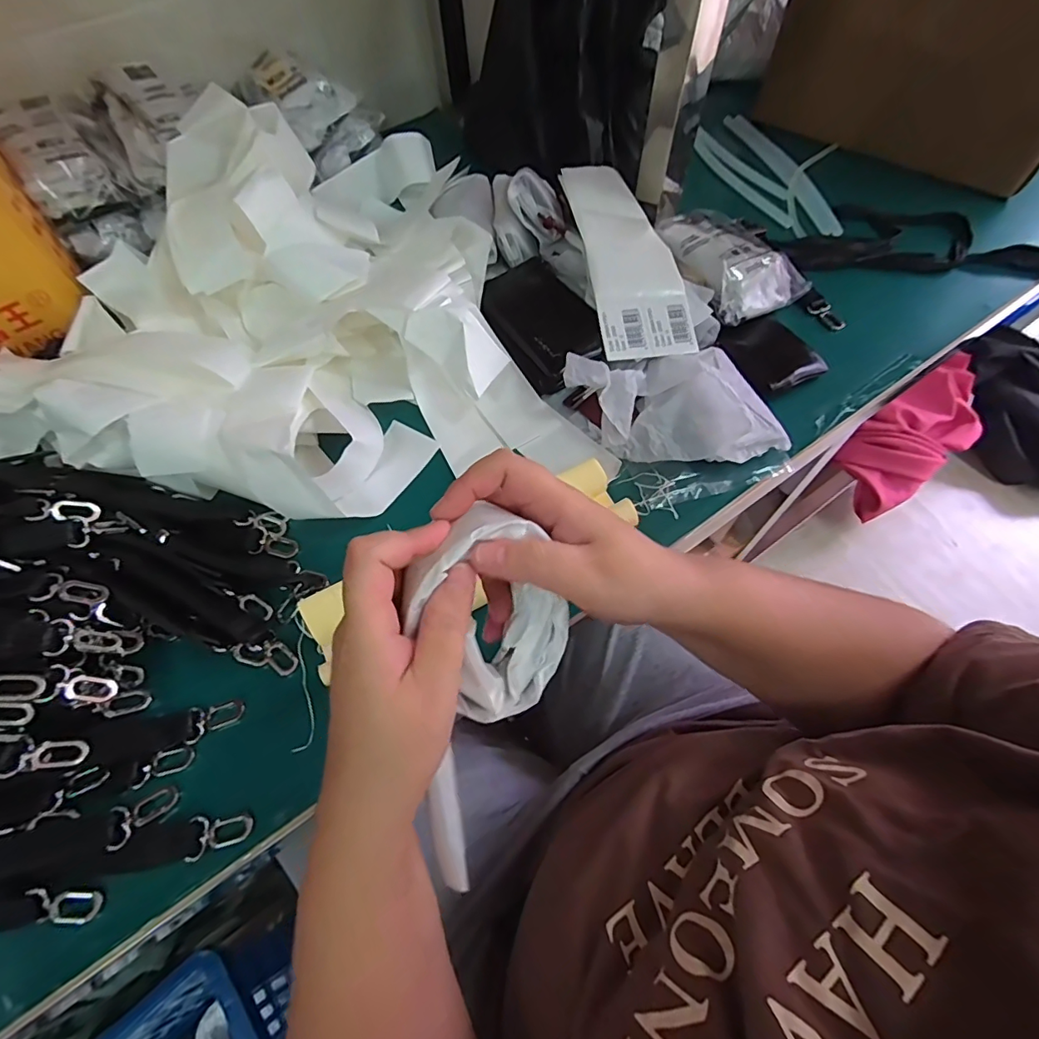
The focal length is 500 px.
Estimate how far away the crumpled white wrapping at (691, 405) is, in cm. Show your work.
Edge pixels: (566, 358), (789, 448)
Real size ≈ 22.4 cm
Size in the image = sqrt((789 - 566)^2 + (448 - 358)^2) = 240 px
Distance = focal length * real size / size in the image = 500 * 22.4 / 240 = 46.7 cm
